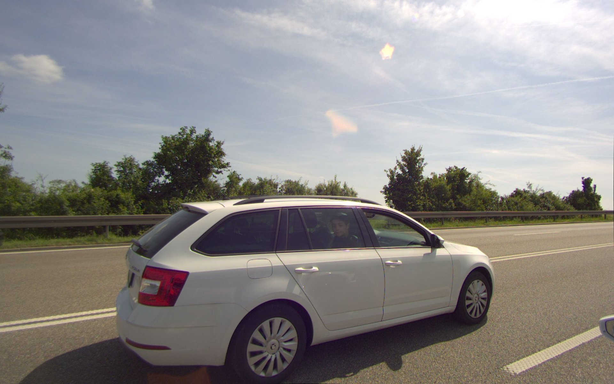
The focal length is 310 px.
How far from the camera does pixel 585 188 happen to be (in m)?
31.0

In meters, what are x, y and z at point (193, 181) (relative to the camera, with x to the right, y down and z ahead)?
(-5.38, -0.56, 14.62)

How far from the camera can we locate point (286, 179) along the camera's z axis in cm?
1683

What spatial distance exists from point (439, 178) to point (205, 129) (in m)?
16.4

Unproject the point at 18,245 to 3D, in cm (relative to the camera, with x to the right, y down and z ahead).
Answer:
(-625, 105, 676)

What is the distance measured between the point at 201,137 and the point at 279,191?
203 inches

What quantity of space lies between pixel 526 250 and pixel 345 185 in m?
10.7

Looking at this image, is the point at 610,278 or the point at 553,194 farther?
the point at 553,194

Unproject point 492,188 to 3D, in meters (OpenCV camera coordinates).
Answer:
(14.46, -0.44, 24.79)

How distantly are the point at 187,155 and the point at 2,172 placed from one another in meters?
6.42

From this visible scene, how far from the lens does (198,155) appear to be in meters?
15.0

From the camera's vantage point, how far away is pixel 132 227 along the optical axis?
211 centimetres

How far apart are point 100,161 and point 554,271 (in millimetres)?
15296

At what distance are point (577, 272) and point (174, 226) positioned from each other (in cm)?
771

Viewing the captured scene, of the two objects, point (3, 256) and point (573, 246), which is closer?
point (3, 256)

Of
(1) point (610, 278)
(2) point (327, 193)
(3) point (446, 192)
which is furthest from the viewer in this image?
(3) point (446, 192)

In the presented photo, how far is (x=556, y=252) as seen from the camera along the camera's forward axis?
8740 millimetres

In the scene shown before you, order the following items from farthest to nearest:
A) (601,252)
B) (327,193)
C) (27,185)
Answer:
(327,193)
(27,185)
(601,252)

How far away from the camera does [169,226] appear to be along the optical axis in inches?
92.2

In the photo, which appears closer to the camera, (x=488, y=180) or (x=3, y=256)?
(x=3, y=256)

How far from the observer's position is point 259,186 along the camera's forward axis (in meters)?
15.8

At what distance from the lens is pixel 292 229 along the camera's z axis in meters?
4.28

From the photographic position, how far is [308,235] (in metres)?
3.79
